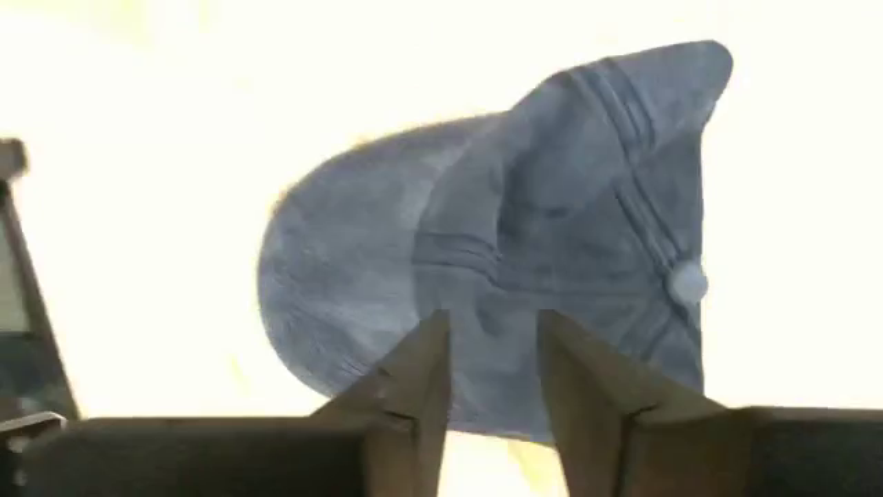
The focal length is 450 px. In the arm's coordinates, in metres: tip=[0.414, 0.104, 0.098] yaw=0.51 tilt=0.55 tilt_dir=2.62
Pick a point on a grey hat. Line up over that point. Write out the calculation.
Grey hat: pixel (504, 214)
Spot straight below the gripper: (531, 314)
Offset right in the image ~ -0.010 m
Offset up in the image ~ 0.044 m
Image right, in the arm's axes = (cos(yaw), sin(yaw)) = (cos(0.51), sin(0.51)) = (0.873, 0.488)
Image up, in the arm's axes = (-sin(yaw), cos(yaw)) = (-0.488, 0.873)
Move = offset right * image right + offset up * image up = -0.010 * (0.873, 0.488) + 0.044 * (-0.488, 0.873) = (-0.030, 0.034) m
Target = tip + move = (0.414, 0.104) + (-0.030, 0.034) = (0.384, 0.138) m
Distance to move = sqrt((-0.030)**2 + 0.034**2) = 0.045 m
Lined up already (within 0.02 m)? 0.045 >= 0.02, so no
